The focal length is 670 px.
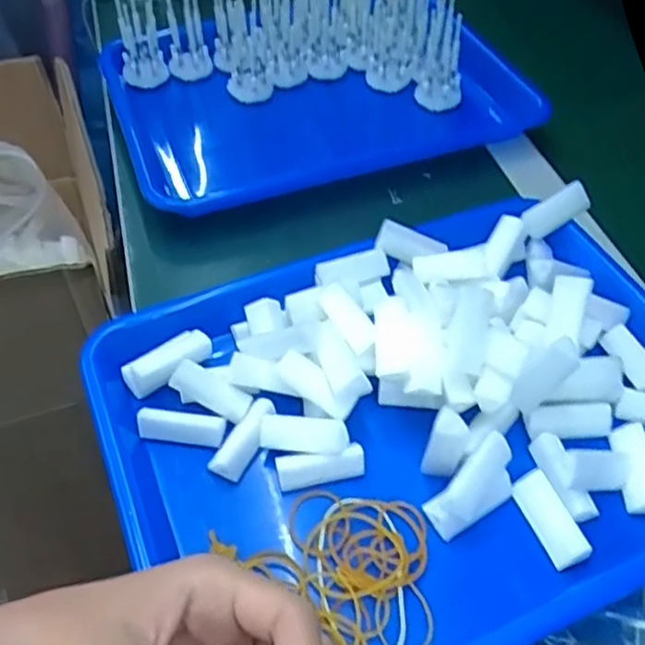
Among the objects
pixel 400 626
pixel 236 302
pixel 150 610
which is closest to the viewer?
pixel 150 610

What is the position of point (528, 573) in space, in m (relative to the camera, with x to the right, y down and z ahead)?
(0.101, 0.124, 0.330)

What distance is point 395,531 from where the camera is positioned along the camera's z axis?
339 mm

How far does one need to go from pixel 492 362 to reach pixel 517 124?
268mm

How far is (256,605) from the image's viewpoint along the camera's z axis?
0.22 m

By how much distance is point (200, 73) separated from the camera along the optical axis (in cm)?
62.3

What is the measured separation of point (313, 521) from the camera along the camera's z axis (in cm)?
34.0

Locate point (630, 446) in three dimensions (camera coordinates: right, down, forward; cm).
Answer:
(16.4, 6.6, 35.8)

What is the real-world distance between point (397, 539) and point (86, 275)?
34.1cm

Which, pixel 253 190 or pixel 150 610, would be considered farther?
pixel 253 190

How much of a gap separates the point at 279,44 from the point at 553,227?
29.8 cm

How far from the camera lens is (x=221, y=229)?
49.3 centimetres

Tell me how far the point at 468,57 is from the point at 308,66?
147 mm

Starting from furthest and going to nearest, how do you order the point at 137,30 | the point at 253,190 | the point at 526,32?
the point at 526,32 → the point at 137,30 → the point at 253,190

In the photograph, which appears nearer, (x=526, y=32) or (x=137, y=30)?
(x=137, y=30)

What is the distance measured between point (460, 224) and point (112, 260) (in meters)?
0.28

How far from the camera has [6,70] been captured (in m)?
0.70

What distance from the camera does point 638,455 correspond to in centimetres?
35.4

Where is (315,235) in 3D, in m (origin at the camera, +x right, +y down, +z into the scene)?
(-0.005, -0.067, 0.512)

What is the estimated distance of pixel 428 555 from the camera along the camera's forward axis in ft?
1.09

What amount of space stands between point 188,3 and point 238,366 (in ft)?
1.24

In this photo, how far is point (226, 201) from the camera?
488 millimetres

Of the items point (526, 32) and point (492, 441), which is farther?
point (526, 32)
